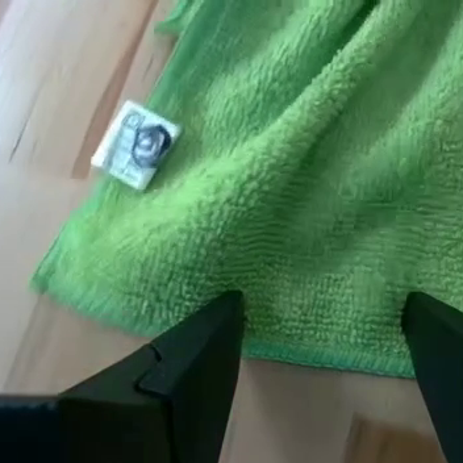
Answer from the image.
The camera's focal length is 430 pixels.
To line the gripper up with the green towel at 422,172, it should move 27 mm right and 32 mm up.
Only counting the approach direction, the green towel at 422,172 is forward of the fingertip plane by 25 mm.
